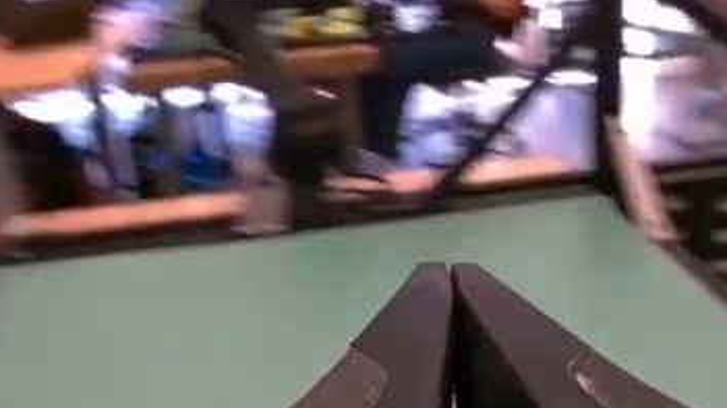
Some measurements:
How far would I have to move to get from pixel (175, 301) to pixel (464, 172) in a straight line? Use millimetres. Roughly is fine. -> 405
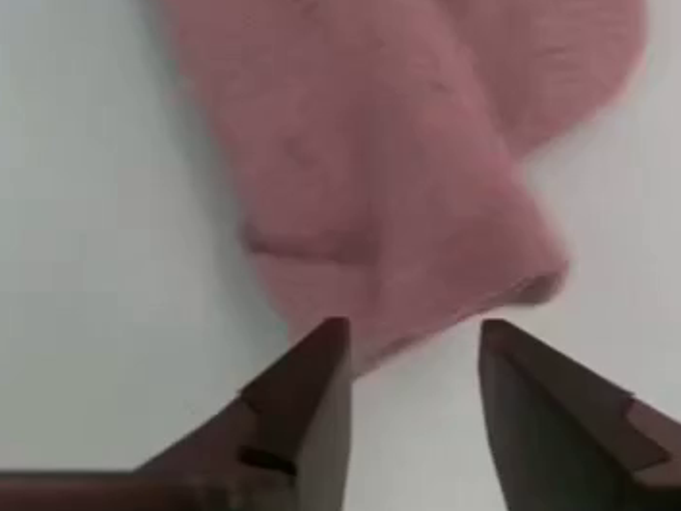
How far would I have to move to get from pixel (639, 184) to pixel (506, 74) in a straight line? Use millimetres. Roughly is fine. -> 90
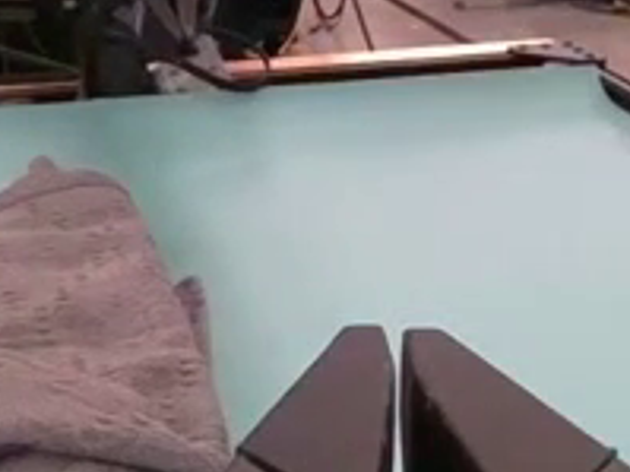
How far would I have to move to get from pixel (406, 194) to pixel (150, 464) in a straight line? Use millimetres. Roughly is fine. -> 313
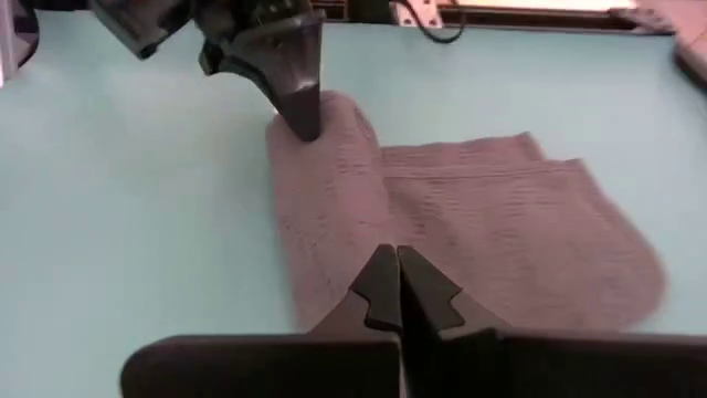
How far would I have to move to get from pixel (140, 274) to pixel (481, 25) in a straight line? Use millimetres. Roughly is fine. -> 571
